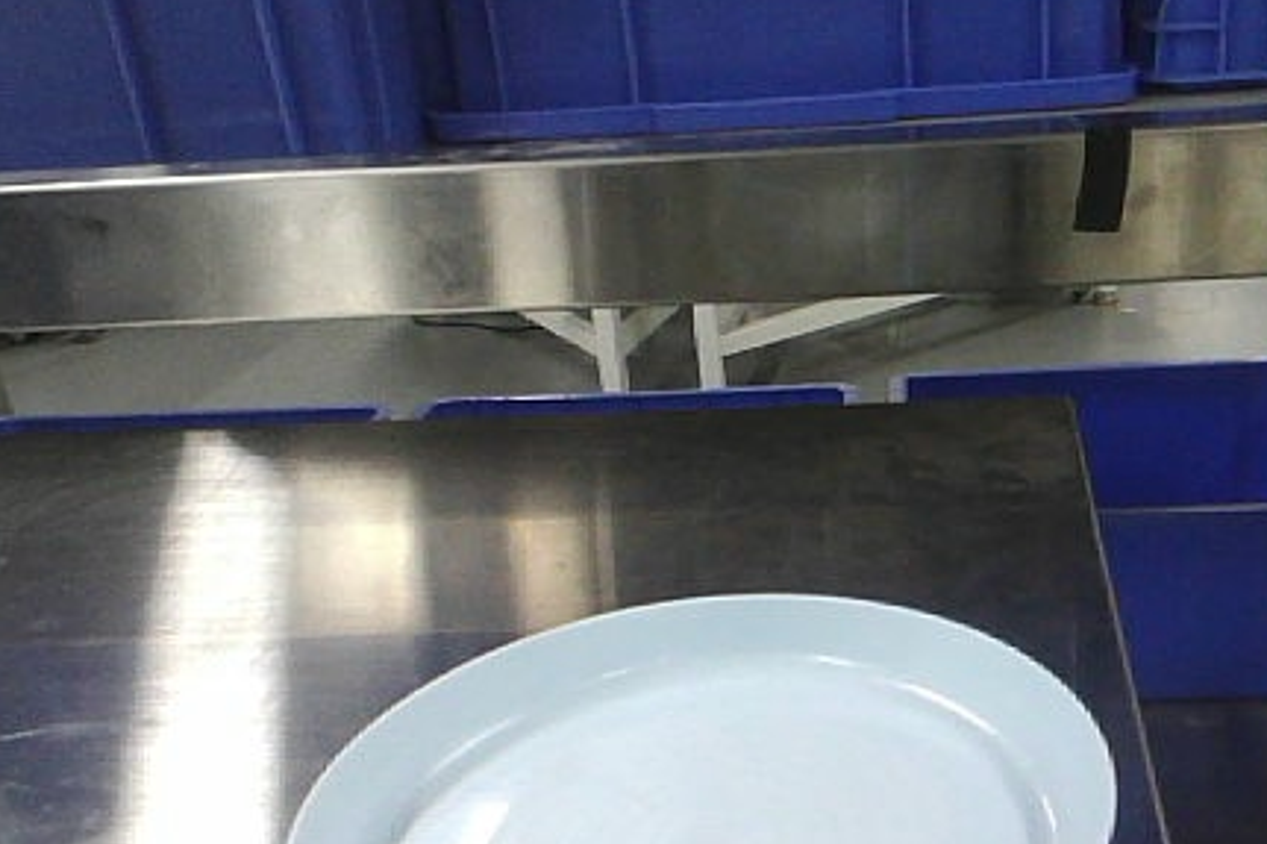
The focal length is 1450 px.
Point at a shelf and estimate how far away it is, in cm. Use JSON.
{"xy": [783, 213], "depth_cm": 57.9}
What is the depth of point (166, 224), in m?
0.595
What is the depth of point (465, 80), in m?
0.747
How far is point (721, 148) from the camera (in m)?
0.586
